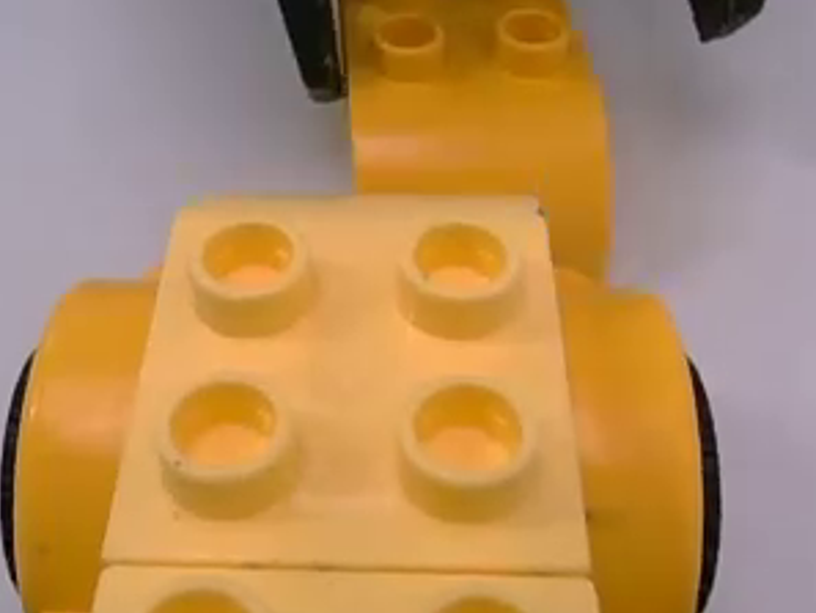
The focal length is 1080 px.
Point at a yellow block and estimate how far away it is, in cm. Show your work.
Pixel: (473, 89)
Opposite edges: (353, 126), (602, 104)
Size in pixels = sqrt((602 - 353)**2 + (126 - 104)**2) = 250 px
True size ~ 3.1 cm
Depth = focal length * true size / size in pixels = 1080 * 3.1 / 250 = 13.4 cm
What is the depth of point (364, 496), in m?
0.070
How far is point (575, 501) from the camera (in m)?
0.070
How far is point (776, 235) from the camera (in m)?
0.145
